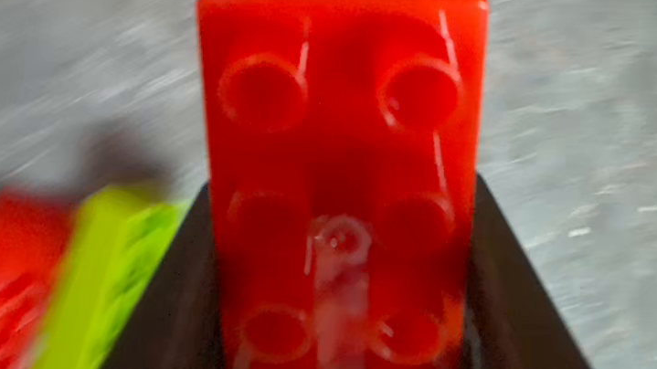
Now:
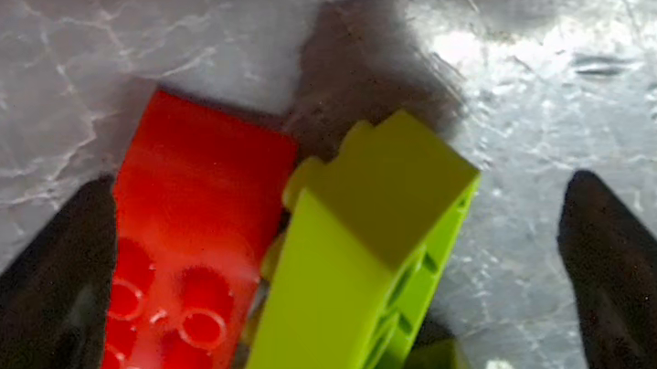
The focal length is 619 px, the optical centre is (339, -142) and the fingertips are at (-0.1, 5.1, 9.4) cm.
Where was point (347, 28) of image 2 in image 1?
[116, 136]
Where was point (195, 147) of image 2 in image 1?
[21, 215]
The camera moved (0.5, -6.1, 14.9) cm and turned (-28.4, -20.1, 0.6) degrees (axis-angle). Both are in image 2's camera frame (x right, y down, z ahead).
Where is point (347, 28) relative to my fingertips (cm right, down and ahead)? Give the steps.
Same point in image 1: (116, 136)
Lens distortion: small, but non-square pixels can throw off triangulation
Estimated depth ≈ 12.2 cm
Right of the camera ≈ 0.2 cm
Down from the camera ≈ 3.1 cm
Offset = (right, down, depth) − fingertips = (0.2, 3.1, 12.2) − (-0.1, 5.1, 9.4) = (0.3, -2.0, 2.8) cm
Between the fingers? no
